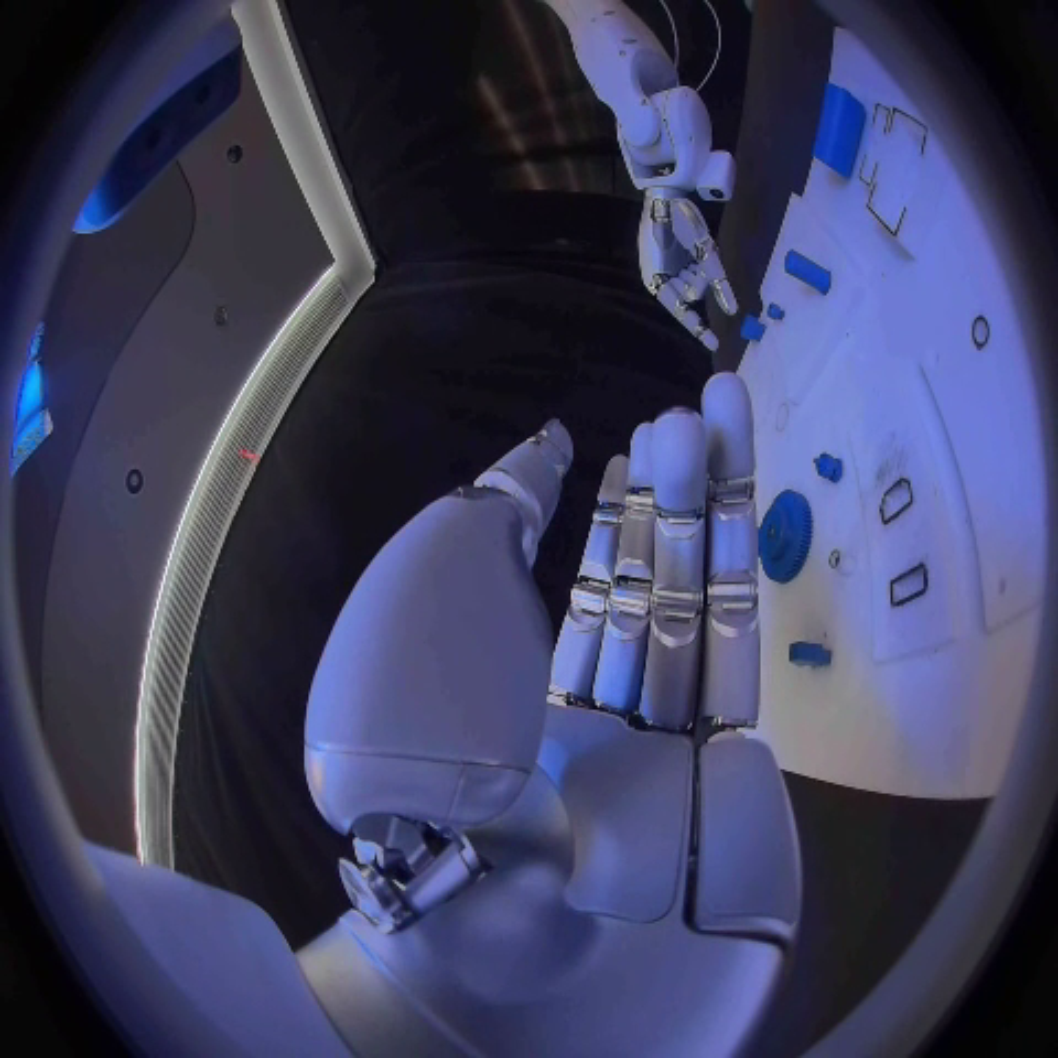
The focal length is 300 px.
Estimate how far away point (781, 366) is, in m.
0.222
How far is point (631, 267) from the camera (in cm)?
93.6
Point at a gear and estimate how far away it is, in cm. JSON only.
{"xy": [787, 536], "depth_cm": 18.0}
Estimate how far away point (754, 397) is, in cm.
29.3
